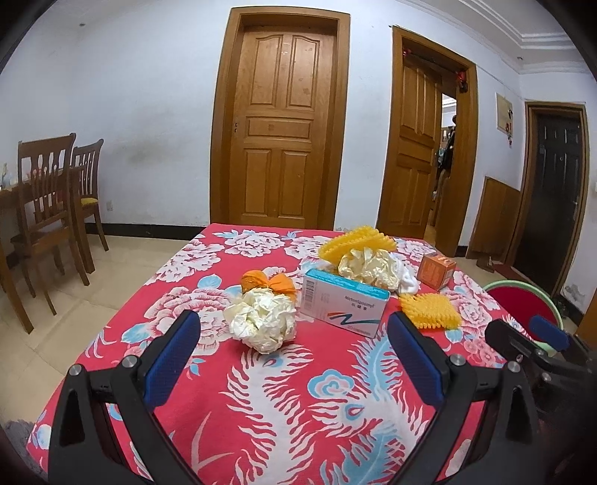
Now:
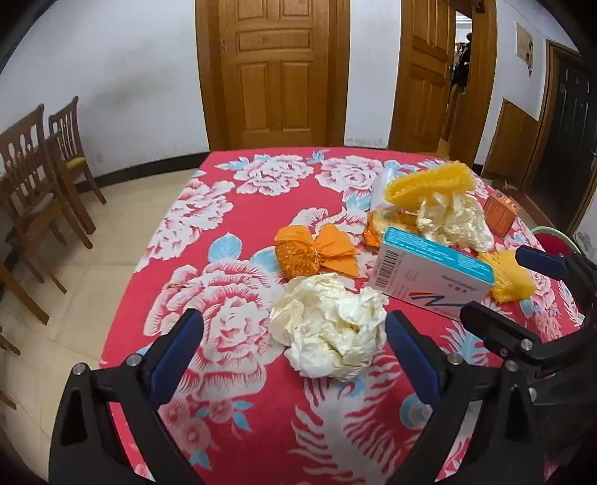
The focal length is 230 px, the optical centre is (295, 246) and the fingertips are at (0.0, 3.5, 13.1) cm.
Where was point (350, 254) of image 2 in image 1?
[291, 290]
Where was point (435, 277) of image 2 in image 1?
[341, 298]
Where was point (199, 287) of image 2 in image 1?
[188, 299]
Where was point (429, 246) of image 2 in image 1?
[337, 279]
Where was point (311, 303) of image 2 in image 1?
[251, 301]
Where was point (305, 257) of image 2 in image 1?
[258, 287]
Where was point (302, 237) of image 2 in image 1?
[259, 276]
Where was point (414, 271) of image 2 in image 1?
[326, 294]
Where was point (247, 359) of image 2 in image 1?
[208, 337]
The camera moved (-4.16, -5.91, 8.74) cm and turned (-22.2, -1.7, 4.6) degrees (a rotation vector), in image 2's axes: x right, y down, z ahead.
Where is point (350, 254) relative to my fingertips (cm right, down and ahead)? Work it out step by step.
In image 1: (291, 290)
Lens distortion: small
With the camera's turn undone = (291, 290) rotated by (22.2, 1.7, -4.6) degrees = (298, 200)
Shift in y = 200 - 254 = -54 px
Pixels from centre = 200 - 246 = -46 px
Depth = (focal length * move down - pixels from centre * move ahead) / shift = (230 * (-5.91) - (-46) * 8.74) / (-54) = (-1359.3 - (-402.04)) / (-54) = -957.26 / (-54) = 17.7 cm
Right of the camera = (x - centre x) * depth / focal length = (350 - 295) * 17.7 / 230 = 4.2 cm
Down from the camera = (y - centre y) * depth / focal length = (254 - 246) * 17.7 / 230 = 0.6 cm
Offset = (right, down, depth) - fingertips = (4.2, 0.6, 17.7) - (0.0, 3.5, 13.1) = (4.2, -2.9, 4.6) cm
Is that point where the fingertips would close? no
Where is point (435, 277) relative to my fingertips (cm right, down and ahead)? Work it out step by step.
In image 1: (341, 298)
Lens distortion: too large to triangulate
Depth by eye ~ 13.1 cm
Right of the camera ~ 9.2 cm
Down from the camera ~ 2.1 cm
Offset = (right, down, depth) - fingertips = (9.2, 2.1, 13.1) - (0.0, 3.5, 13.1) = (9.2, -1.4, 0.0) cm
Is that point where the fingertips would close? no
